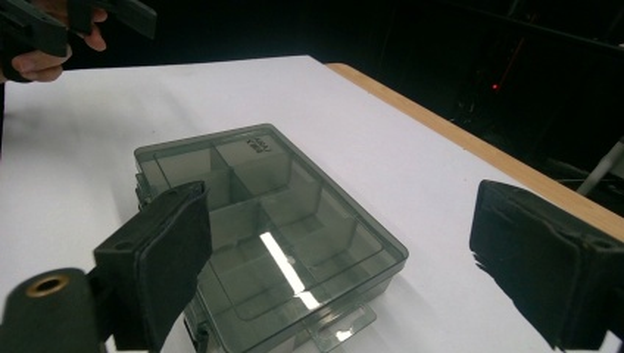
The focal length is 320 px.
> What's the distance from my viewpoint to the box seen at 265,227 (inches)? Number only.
9.0
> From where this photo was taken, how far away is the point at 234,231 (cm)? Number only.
22.4
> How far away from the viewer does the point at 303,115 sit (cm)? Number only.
46.4
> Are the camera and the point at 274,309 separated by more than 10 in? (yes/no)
no
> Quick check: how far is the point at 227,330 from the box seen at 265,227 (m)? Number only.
0.081
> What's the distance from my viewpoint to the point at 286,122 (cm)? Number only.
43.8
